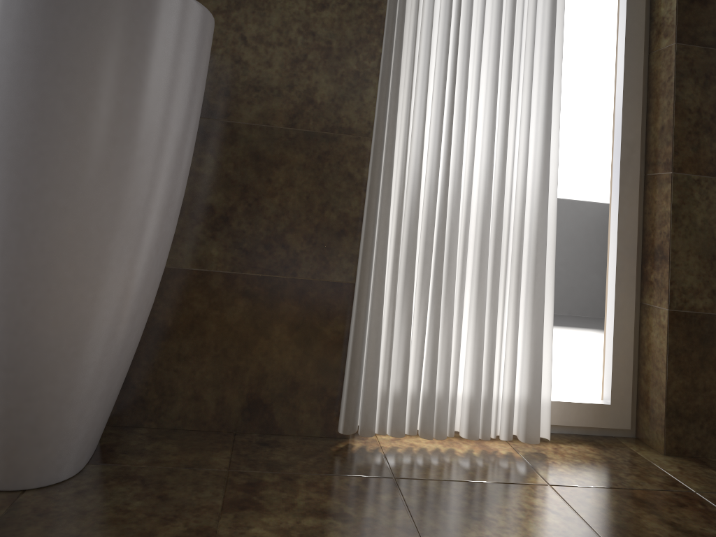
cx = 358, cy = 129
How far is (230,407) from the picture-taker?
1390 mm

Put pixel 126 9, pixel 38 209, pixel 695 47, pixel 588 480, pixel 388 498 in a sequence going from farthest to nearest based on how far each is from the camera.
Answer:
pixel 695 47 > pixel 588 480 > pixel 388 498 > pixel 126 9 > pixel 38 209

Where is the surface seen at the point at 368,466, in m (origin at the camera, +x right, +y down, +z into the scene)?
(0.02, 0.71, 1.27)

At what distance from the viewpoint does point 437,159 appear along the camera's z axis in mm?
1478

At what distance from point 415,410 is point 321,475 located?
0.94 feet

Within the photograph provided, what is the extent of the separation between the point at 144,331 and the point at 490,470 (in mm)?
829

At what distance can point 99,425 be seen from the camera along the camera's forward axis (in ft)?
3.70

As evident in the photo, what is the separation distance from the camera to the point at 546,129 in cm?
152

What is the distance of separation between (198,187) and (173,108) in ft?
1.18

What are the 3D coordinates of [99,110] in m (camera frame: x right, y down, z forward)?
(-0.44, -0.03, 1.02)

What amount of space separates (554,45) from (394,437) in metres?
1.05

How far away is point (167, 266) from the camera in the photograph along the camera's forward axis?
4.63 ft

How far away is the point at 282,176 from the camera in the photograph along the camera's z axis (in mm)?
1470

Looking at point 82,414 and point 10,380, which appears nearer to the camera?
point 10,380

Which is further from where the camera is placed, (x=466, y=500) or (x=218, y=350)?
(x=218, y=350)

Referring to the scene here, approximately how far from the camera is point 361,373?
4.57ft

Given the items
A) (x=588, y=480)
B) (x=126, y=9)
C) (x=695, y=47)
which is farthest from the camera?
(x=695, y=47)

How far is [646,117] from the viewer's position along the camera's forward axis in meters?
1.75

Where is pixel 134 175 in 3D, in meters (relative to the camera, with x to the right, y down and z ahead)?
(-0.39, 0.08, 1.07)

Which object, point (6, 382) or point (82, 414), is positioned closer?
point (6, 382)

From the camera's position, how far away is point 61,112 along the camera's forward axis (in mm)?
1000

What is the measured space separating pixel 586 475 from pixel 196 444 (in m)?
0.86

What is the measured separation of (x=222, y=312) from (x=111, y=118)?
1.95 feet
